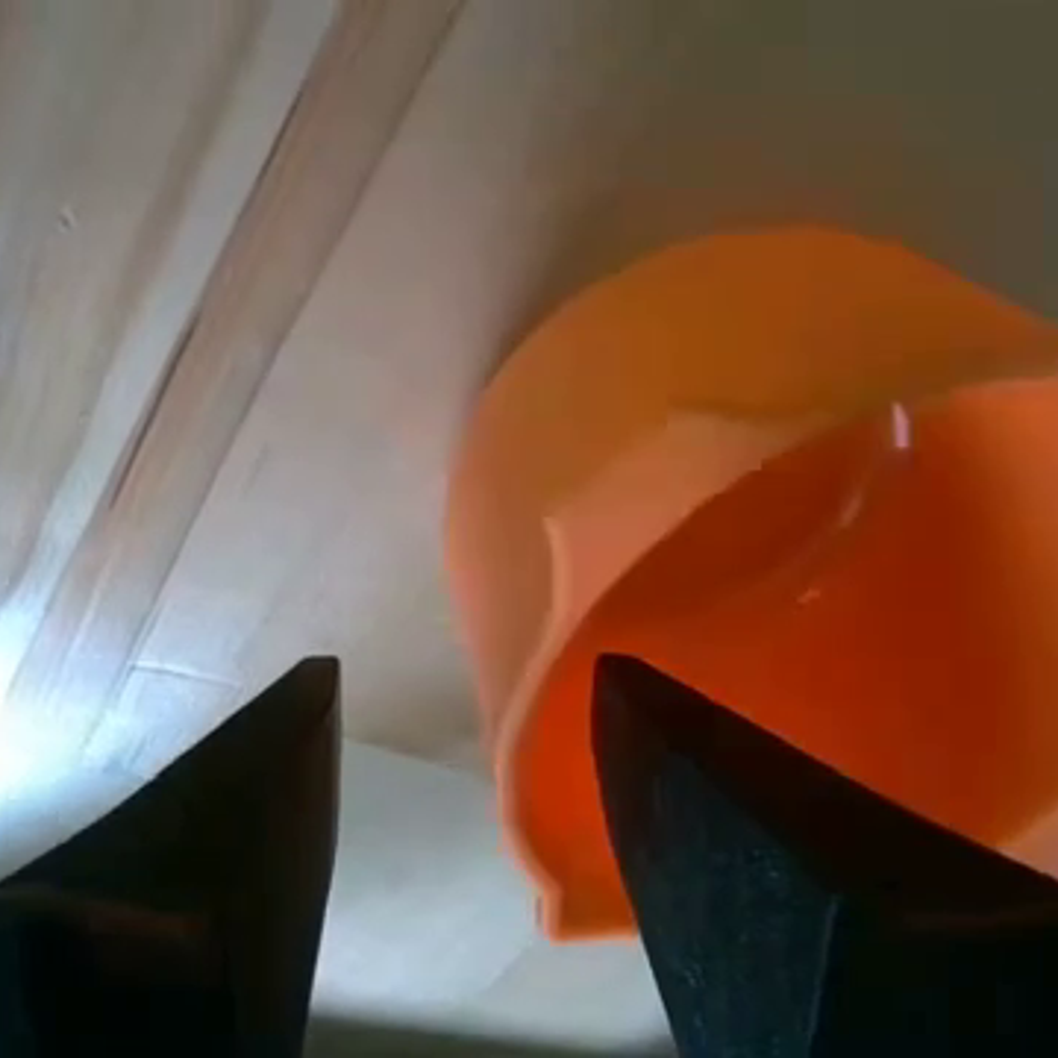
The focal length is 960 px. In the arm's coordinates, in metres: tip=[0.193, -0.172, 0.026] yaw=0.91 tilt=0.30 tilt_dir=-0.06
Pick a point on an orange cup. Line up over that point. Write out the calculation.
Orange cup: pixel (871, 501)
Where the gripper would land: (430, 565)
Offset right in the picture ≈ 0.070 m
Offset up in the picture ≈ 0.000 m
Picture right, in the arm's axes = (cos(yaw), sin(yaw)) = (cos(0.91), sin(0.91)) = (0.614, 0.790)
Picture up, in the arm's axes = (-sin(yaw), cos(yaw)) = (-0.790, 0.614)
Move = offset right × picture right + offset up × picture up = 0.070 × (0.614, 0.790) + 0.000 × (-0.790, 0.614) = (0.043, 0.055) m
New position = tip + move = (0.193, -0.172) + (0.043, 0.055) = (0.236, -0.117) m
Length of the move = √(0.043² + 0.055²) = 0.070 m
Lined up before moving (within 0.02 m)? 0.070 ≥ 0.02, so no
